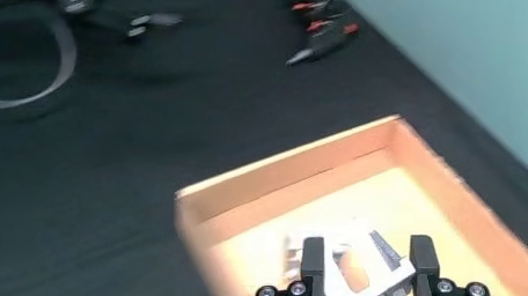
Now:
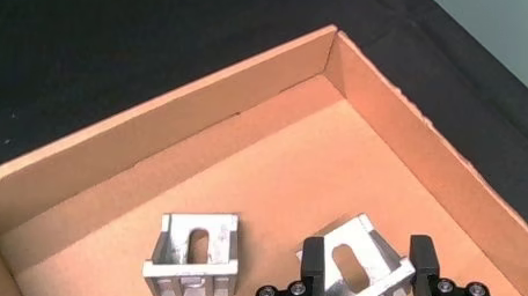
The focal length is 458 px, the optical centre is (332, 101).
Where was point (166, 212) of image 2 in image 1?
[285, 227]
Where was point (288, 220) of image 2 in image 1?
hidden
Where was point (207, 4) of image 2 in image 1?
[305, 98]
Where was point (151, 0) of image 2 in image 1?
[268, 93]
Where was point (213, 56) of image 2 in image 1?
[310, 132]
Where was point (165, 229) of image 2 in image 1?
[289, 233]
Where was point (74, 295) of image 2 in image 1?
[235, 267]
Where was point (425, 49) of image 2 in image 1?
[455, 137]
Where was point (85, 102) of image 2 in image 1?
[232, 154]
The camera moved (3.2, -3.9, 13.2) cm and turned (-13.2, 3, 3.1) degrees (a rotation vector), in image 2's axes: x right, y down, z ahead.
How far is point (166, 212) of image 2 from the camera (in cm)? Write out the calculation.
Match in image 1: (285, 227)
Lens distortion: small
With the camera's turn undone = (285, 227) rotated by (13.2, -3, -3.1) degrees = (267, 122)
Shift in x = 267 - 166 = 101 px
Pixels from centre = 267 - 332 = -65 px
Depth = (focal length × move right - pixels from centre × move ahead) / shift = (458 × 3.2 - (-65) × 13.2) / 101 = (1465.6 - (-858)) / 101 = 2323.6 / 101 = 23.0 cm
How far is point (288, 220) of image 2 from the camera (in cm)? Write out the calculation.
Match in image 1: hidden, so can't triangulate
Depth by eye ≈ 23.7 cm
